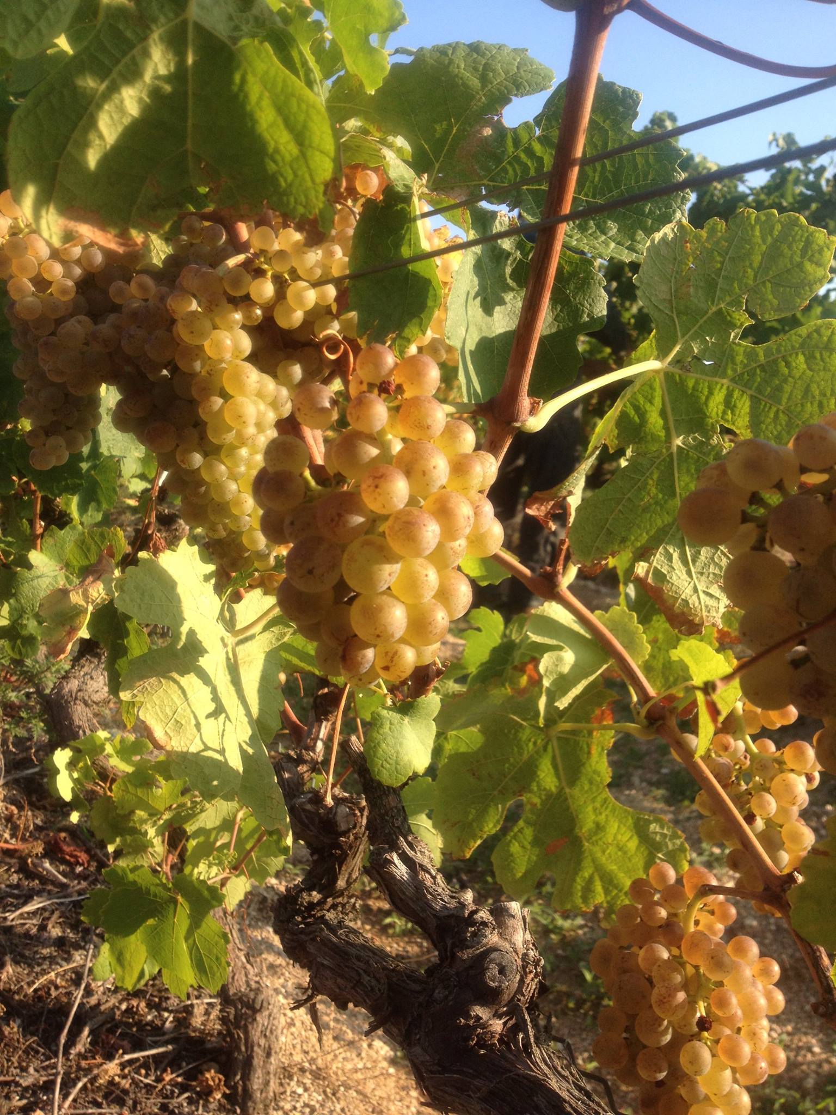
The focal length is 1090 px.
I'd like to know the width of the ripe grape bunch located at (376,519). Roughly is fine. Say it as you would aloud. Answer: Three inches
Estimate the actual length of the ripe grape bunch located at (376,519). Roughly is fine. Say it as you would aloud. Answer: Four inches
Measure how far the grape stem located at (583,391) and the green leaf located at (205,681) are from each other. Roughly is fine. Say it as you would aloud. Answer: Eight inches
